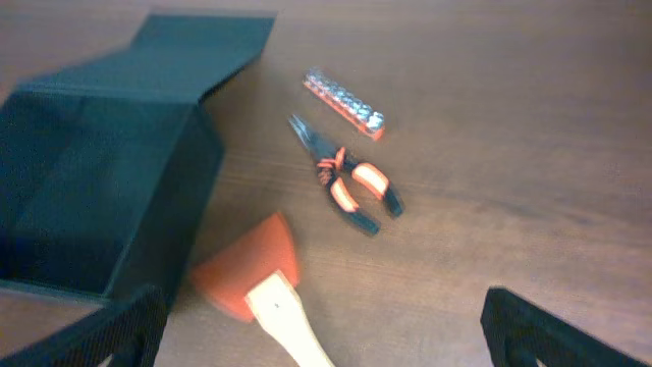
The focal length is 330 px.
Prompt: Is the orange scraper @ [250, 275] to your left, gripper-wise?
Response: Yes.

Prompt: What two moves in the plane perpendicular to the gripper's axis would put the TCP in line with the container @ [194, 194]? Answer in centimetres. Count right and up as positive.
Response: [-12.1, -6.6]

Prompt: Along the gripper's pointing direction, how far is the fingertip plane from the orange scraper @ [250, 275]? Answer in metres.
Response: 0.165

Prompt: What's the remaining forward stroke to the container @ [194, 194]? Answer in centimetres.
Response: 20.2

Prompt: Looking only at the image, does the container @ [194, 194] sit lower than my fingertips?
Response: No.

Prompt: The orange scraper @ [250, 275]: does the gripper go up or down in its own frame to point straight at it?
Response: down

